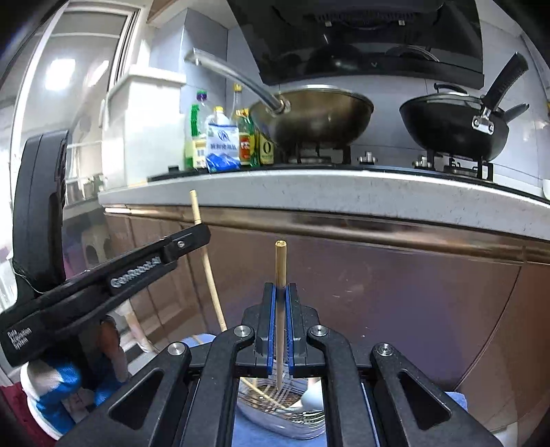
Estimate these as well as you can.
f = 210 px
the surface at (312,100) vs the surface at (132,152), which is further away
the surface at (132,152)
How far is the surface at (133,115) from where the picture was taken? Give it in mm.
roughly 400 millimeters
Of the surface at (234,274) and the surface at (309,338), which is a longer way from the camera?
the surface at (234,274)
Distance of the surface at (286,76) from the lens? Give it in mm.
roughly 655 millimeters
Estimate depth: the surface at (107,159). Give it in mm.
roughly 474 millimeters
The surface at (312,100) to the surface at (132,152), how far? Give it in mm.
roughly 460 millimeters
